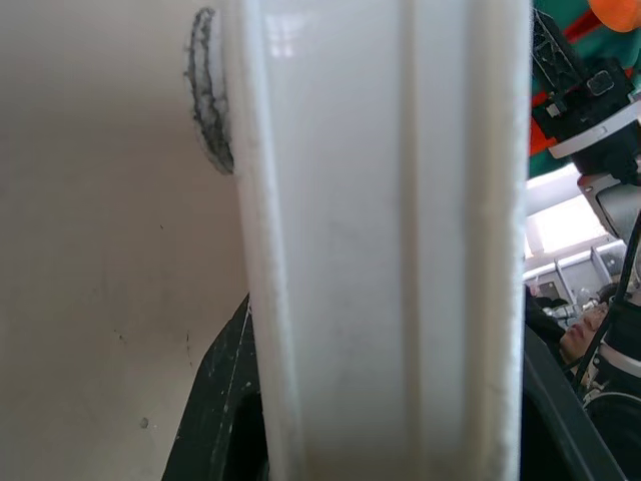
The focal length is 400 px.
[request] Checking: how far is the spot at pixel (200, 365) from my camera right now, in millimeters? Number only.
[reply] 68
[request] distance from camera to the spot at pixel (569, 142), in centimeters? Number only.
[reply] 24.9
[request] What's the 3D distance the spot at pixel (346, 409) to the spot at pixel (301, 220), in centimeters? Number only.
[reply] 2.8
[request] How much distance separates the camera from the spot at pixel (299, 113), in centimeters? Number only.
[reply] 5.4
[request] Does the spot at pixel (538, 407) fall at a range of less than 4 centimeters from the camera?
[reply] No.
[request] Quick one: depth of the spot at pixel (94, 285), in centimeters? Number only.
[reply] 10.9
